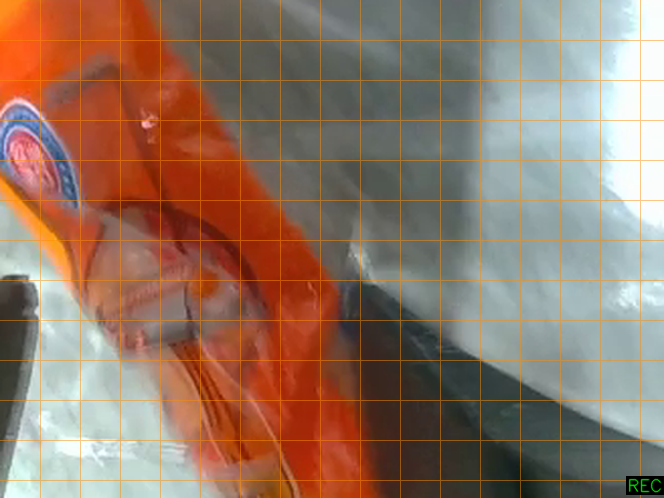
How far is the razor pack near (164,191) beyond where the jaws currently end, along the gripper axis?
About 0.5 centimeters.

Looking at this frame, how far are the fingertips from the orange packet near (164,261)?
Around 1.5 centimeters to the orange packet near (164,261).

